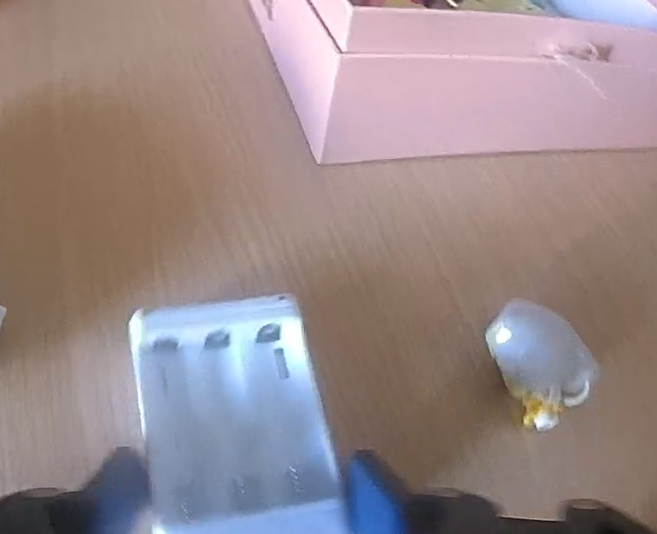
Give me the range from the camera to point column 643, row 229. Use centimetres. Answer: 25.2 centimetres
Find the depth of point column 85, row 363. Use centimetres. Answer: 17.4 centimetres
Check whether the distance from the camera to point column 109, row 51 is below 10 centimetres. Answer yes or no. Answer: no
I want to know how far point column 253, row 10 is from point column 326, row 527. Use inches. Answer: 9.7 inches
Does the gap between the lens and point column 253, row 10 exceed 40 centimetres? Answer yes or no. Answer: no
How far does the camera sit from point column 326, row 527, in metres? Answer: 0.133 metres
